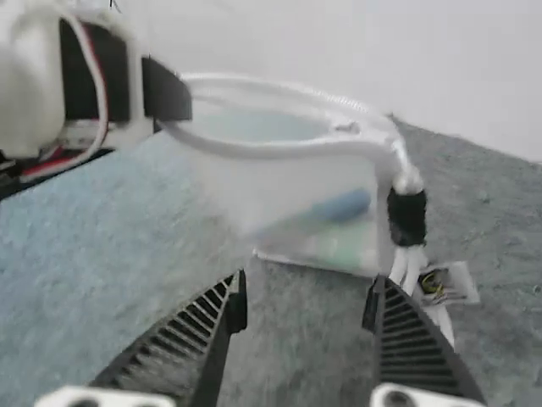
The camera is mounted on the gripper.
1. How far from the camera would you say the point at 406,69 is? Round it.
50 centimetres
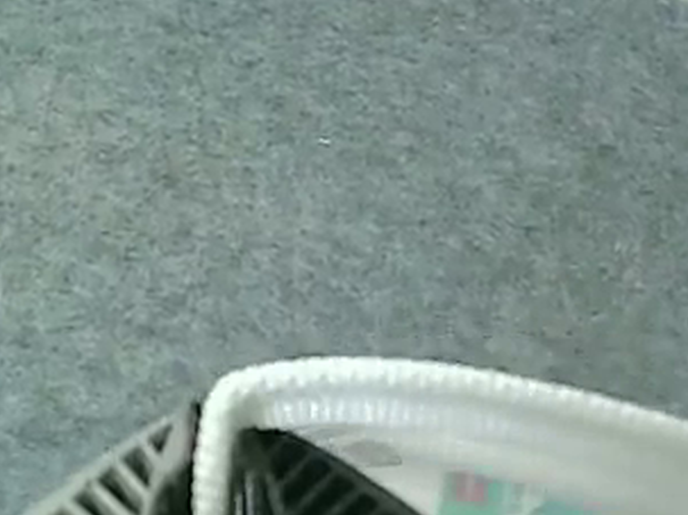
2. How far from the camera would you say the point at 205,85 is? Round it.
36 centimetres
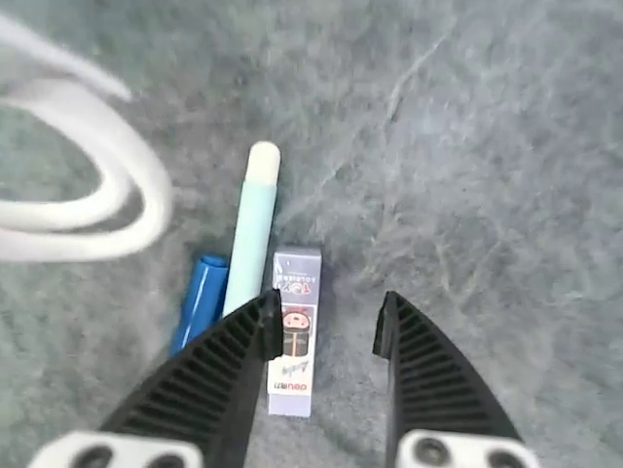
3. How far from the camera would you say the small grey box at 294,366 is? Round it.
15 centimetres
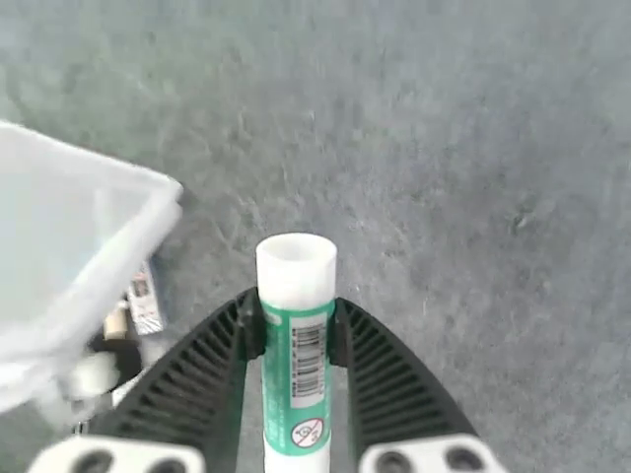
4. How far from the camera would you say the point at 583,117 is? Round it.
33 centimetres
